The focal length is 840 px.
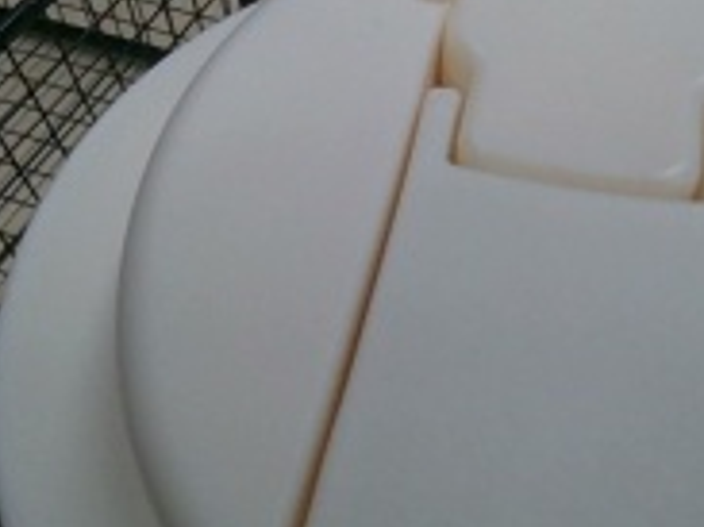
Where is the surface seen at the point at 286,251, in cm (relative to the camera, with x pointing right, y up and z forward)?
(-0.5, 0.1, 6.2)

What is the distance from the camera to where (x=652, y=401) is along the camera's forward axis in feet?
0.173

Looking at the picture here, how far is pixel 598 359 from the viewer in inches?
2.15

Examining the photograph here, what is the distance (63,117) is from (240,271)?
27.3 cm

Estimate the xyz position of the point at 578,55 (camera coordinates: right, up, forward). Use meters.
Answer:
(0.019, 0.018, 0.069)

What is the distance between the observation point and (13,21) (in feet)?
0.618

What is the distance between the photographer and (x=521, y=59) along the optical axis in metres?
0.069

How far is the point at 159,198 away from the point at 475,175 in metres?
0.025

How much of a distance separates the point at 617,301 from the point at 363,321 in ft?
0.058

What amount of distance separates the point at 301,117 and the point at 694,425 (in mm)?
39

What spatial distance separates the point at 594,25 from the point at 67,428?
54 millimetres

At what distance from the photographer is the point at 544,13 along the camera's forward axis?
7.2 cm

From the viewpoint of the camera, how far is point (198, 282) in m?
0.062

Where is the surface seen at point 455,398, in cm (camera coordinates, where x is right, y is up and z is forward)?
(0.7, -0.9, 5.4)

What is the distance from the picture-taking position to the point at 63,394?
6.8cm

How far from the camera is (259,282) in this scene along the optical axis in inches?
2.41

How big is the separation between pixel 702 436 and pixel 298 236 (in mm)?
31

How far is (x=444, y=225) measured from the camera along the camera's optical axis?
0.061m
